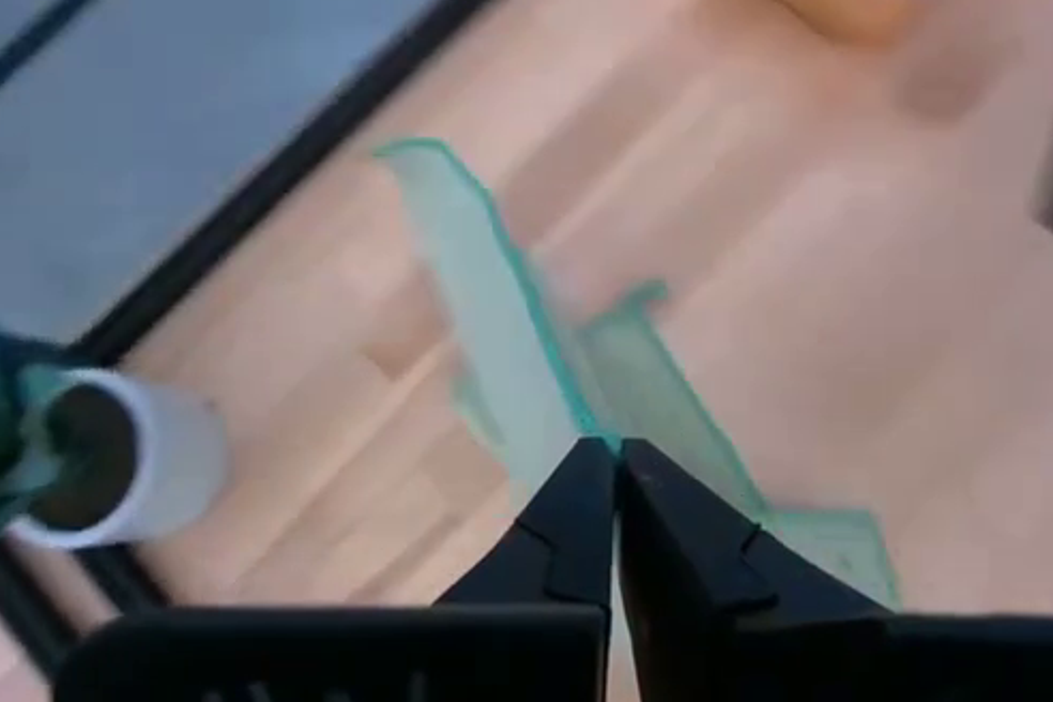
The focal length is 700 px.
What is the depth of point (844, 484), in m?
0.408
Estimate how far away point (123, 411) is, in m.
0.370
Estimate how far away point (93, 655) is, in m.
0.035
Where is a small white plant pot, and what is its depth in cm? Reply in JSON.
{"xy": [155, 429], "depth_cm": 37.0}
